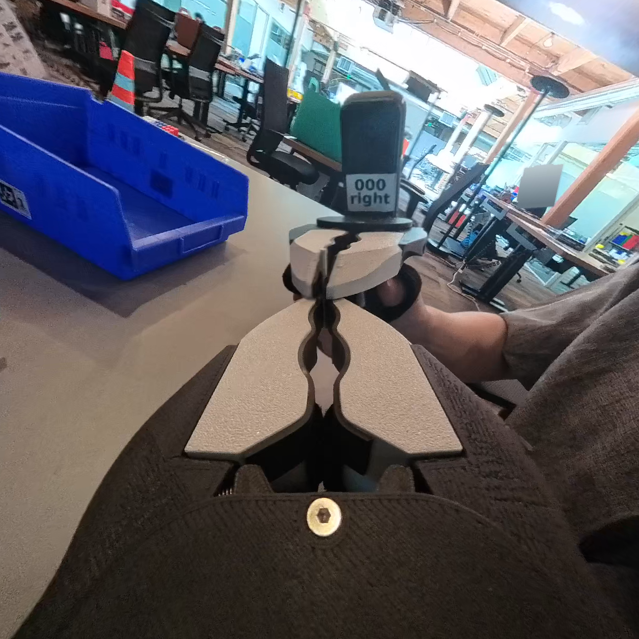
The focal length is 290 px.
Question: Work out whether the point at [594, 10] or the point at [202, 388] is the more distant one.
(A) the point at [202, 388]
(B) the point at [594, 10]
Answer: (B)

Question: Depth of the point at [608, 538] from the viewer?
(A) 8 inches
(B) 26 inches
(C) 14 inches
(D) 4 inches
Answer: (A)

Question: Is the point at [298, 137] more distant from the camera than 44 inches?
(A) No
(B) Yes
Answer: (B)

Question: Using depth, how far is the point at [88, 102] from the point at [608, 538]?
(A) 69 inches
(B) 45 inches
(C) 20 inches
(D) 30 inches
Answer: (D)

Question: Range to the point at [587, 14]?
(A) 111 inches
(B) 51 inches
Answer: (A)

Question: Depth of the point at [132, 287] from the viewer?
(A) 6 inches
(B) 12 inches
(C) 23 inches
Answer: (B)

